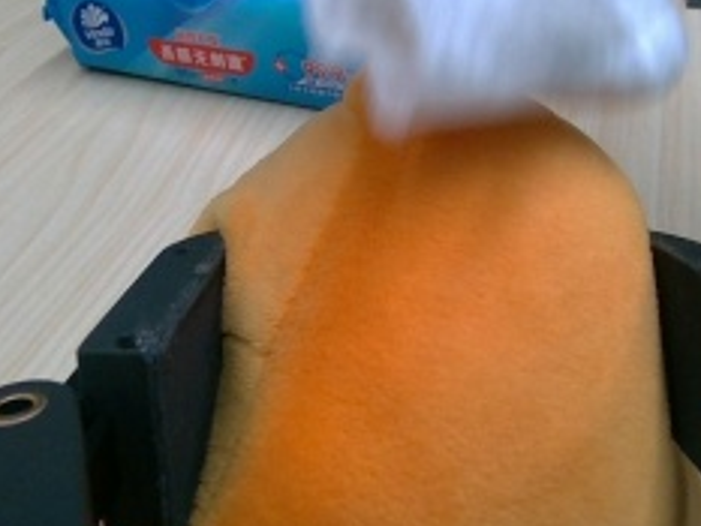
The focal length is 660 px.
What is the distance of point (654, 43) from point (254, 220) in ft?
0.195

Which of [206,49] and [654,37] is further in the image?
[206,49]

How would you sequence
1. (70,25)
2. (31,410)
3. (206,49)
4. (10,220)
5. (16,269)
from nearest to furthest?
1. (31,410)
2. (16,269)
3. (10,220)
4. (206,49)
5. (70,25)

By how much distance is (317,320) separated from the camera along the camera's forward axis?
79 mm

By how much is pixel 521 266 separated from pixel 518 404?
0.016 meters

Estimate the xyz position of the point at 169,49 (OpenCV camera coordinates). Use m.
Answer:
(-0.091, -0.108, 0.328)

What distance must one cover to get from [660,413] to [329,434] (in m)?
0.042

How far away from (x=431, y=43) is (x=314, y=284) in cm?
3.6

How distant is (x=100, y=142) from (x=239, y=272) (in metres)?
0.267

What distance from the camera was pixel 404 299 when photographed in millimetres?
77

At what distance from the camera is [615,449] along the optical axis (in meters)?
0.075

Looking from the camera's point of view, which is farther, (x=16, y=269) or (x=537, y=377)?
(x=16, y=269)

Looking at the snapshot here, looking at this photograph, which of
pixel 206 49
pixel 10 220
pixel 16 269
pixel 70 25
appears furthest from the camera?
pixel 70 25

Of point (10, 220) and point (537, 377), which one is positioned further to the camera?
point (10, 220)

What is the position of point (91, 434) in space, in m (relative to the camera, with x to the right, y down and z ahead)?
(-0.026, 0.017, 0.067)

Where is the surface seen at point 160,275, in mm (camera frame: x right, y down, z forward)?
(-24, 1, 84)

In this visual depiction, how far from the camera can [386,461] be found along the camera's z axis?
72 millimetres

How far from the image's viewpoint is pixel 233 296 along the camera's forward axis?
0.283 feet

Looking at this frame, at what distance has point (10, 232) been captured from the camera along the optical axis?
0.284 metres

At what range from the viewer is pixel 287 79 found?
31.3 centimetres

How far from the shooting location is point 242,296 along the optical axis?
0.085 meters

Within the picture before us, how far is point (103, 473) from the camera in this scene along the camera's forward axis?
2.70 inches
